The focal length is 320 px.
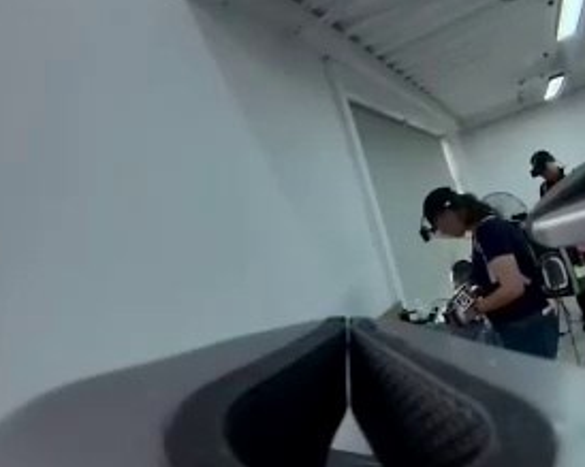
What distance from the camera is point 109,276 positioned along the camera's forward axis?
2.723 ft

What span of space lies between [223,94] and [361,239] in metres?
1.071

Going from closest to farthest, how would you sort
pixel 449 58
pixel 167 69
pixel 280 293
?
pixel 167 69 → pixel 280 293 → pixel 449 58

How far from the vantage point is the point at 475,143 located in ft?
12.910

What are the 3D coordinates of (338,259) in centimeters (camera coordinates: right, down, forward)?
(22.1, 12.9, 158.7)

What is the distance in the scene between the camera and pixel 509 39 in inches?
87.89

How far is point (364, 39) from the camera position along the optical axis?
2.048 m

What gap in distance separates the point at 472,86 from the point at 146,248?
3.944 meters

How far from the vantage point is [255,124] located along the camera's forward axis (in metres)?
1.333

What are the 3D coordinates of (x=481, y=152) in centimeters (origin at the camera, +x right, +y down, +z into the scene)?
(262.7, -106.2, 389.0)

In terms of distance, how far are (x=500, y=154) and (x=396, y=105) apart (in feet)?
6.755

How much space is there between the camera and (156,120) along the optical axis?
991mm

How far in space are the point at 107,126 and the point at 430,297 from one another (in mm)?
2693

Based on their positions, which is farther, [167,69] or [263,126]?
[263,126]

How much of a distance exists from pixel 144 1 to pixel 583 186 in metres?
1.384

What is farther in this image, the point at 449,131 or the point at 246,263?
the point at 449,131

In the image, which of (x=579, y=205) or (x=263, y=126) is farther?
(x=263, y=126)

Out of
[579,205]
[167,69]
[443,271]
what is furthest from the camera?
[443,271]

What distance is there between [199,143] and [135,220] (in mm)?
365

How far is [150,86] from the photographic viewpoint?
981 millimetres

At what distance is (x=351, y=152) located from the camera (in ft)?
6.304

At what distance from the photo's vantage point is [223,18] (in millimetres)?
1274

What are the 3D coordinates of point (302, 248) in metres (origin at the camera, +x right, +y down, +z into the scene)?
(0.040, 0.066, 1.410)
